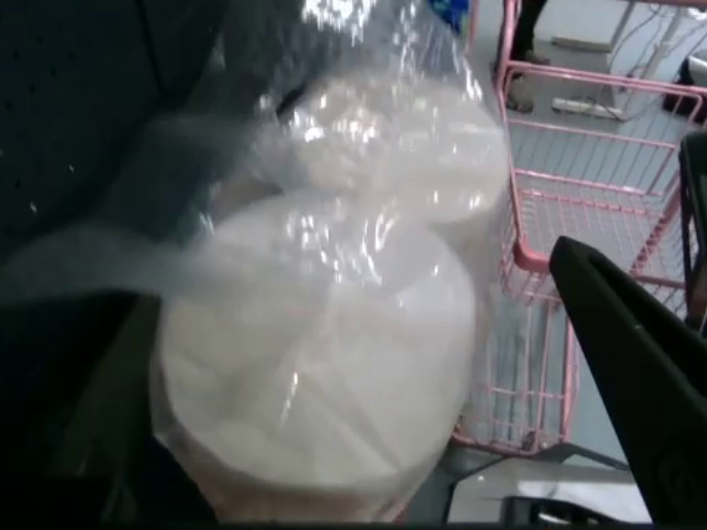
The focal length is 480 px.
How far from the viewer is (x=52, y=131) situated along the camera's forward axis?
0.365 metres

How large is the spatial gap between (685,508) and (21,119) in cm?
41.5

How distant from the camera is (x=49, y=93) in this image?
1.172ft

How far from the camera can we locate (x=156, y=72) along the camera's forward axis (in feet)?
1.569

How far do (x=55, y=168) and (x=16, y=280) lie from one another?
0.306ft

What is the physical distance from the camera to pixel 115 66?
421 millimetres

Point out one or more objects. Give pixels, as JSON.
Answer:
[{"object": "pack", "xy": [333, 339]}, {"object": "pink cart", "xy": [598, 221]}]

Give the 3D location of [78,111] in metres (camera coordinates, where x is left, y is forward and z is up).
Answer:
(0.225, 0.387, 0.126)

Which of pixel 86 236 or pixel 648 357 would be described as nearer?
pixel 648 357

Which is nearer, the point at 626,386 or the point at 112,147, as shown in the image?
the point at 626,386

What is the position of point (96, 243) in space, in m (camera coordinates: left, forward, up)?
(0.201, 0.370, 0.017)

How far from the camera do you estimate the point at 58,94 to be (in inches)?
14.37

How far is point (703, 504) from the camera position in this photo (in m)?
0.077

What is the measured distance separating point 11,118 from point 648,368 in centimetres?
39.8

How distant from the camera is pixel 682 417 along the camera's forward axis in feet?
0.267

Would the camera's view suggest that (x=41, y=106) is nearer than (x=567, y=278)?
No

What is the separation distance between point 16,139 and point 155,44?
0.610ft

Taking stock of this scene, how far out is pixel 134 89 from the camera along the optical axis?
45.0 cm
